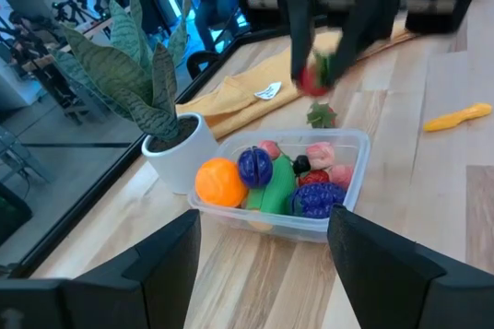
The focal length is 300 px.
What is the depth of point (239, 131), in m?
0.487
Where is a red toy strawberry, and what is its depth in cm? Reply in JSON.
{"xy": [318, 176], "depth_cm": 29.9}
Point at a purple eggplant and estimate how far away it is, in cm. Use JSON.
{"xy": [254, 162], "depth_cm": 27.9}
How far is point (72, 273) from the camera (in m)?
0.394
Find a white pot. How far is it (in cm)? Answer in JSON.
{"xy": [177, 162], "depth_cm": 38.1}
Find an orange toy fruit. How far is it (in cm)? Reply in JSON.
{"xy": [219, 187], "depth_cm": 29.6}
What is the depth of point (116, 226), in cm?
43.1
